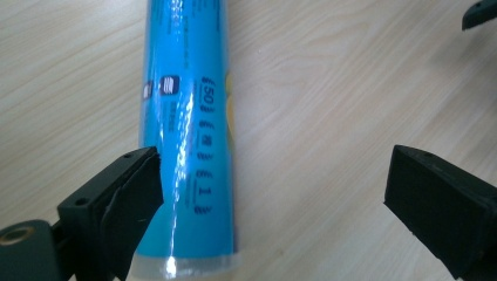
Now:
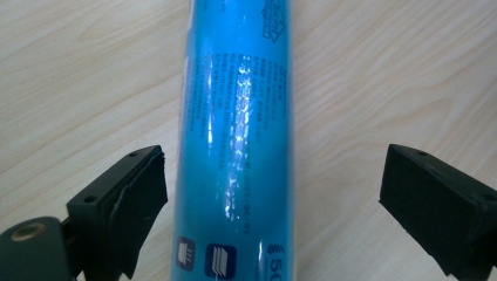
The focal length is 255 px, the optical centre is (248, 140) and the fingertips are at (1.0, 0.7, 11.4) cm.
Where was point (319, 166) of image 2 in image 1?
[262, 72]
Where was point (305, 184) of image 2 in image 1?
[251, 85]
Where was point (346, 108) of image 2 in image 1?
[281, 32]
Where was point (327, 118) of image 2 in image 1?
[266, 40]
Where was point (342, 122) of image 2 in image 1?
[279, 41]
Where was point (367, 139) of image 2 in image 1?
[300, 53]
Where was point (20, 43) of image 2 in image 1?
out of view
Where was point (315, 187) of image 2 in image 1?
[260, 87]
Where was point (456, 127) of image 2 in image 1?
[374, 41]
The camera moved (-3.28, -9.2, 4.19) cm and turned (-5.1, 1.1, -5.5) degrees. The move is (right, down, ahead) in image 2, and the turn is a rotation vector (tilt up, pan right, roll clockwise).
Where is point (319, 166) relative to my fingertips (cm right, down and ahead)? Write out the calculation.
Same point in image 1: (262, 72)
Lens distortion: small
With the camera's turn undone = (262, 72) rotated by (5.1, -1.1, 5.5) degrees = (265, 49)
Disparity in y = 49 - 166 = -117 px
Pixels from centre = 49 - 140 = -91 px
Depth = (focal length × move down - pixels from centre × move ahead) / disparity = (255 × (-9.2) - (-91) × 4.19) / (-117) = (-2346 - (-381.29)) / (-117) = -1964.71 / (-117) = 16.8 cm
Right of the camera = (x - centre x) × depth / focal length = (319 - 248) × 16.8 / 255 = 4.7 cm
Down from the camera = (y - centre y) × depth / focal length = (166 - 140) × 16.8 / 255 = 1.7 cm
Offset = (right, down, depth) - fingertips = (4.7, 1.7, 16.8) - (1.0, 0.7, 11.4) = (3.7, 1.0, 5.4) cm
Is that point where the fingertips would close? no
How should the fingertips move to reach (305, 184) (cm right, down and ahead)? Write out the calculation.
Same point in image 1: (251, 85)
Lens distortion: small
With the camera's turn undone = (251, 85) rotated by (5.1, -1.1, 5.5) degrees = (253, 61)
Disparity in y = 61 - 184 = -123 px
Pixels from centre = 61 - 140 = -79 px
Depth = (focal length × move down - pixels from centre × move ahead) / disparity = (255 × (-9.2) - (-79) × 4.19) / (-123) = (-2346 - (-331.01)) / (-123) = -2014.99 / (-123) = 16.4 cm
Right of the camera = (x - centre x) × depth / focal length = (305 - 248) × 16.4 / 255 = 3.7 cm
Down from the camera = (y - centre y) × depth / focal length = (184 - 140) × 16.4 / 255 = 2.8 cm
Offset = (right, down, depth) - fingertips = (3.7, 2.8, 16.4) - (1.0, 0.7, 11.4) = (2.7, 2.1, 5.0) cm
Is that point where the fingertips would close? no
